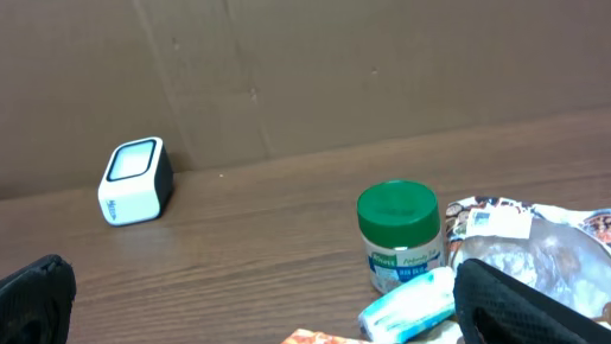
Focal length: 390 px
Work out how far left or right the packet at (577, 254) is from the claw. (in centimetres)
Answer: Right: 23.2 centimetres.
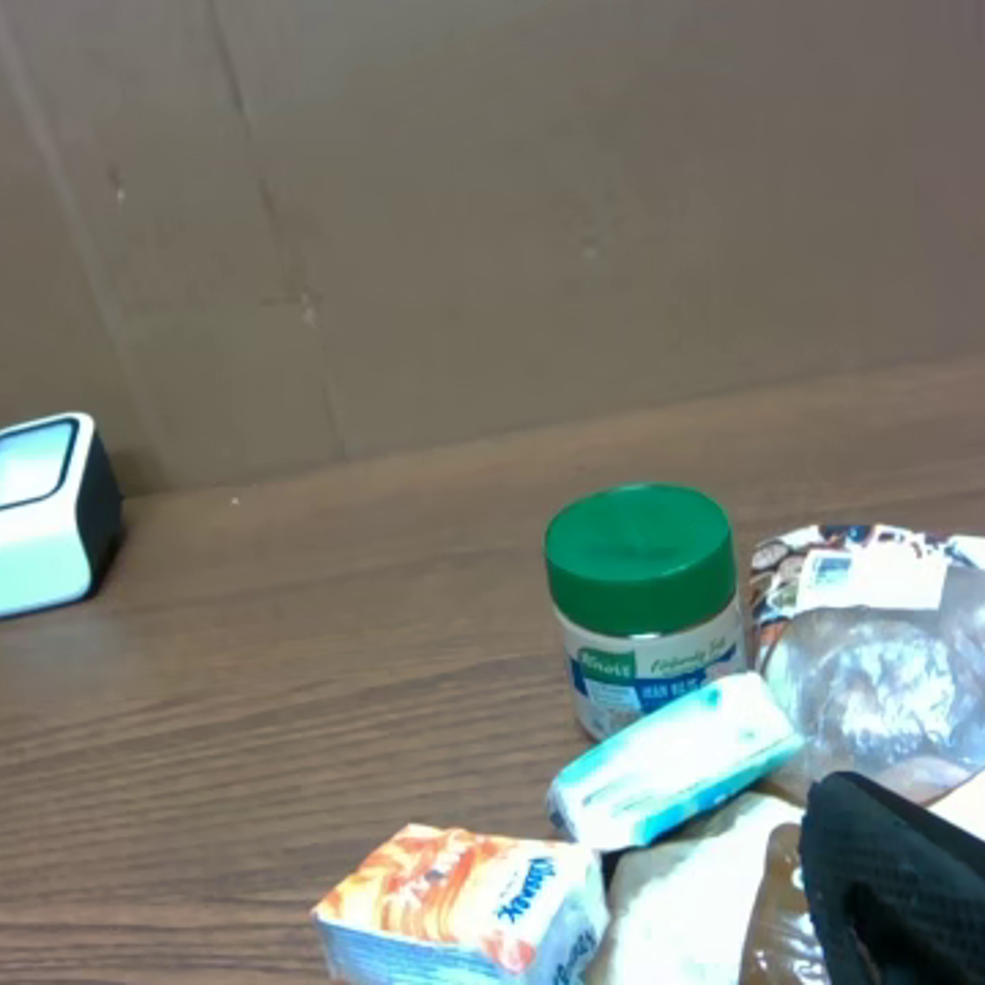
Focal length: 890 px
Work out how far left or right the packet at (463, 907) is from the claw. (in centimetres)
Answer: Right: 2.2 centimetres.
